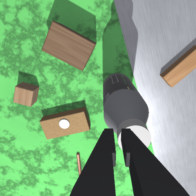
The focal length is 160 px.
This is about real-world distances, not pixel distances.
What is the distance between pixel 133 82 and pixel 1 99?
256 mm

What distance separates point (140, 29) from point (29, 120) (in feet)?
0.897

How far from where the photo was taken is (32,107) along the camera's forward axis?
325mm

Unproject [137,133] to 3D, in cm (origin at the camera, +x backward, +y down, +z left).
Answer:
(-14.3, 3.2, -3.5)

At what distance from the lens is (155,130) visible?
338mm

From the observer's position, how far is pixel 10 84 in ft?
1.018

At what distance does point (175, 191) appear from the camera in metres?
0.063

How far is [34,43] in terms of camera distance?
284mm

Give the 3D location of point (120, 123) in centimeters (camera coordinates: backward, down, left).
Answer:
(-16.1, 2.5, -2.2)

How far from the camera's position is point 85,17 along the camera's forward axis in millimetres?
268

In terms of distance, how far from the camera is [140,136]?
0.471ft

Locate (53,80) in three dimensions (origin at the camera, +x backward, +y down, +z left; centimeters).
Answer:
(-30.6, -3.2, 8.3)

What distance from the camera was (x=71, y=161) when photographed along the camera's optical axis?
1.208 ft

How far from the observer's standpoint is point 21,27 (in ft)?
0.906
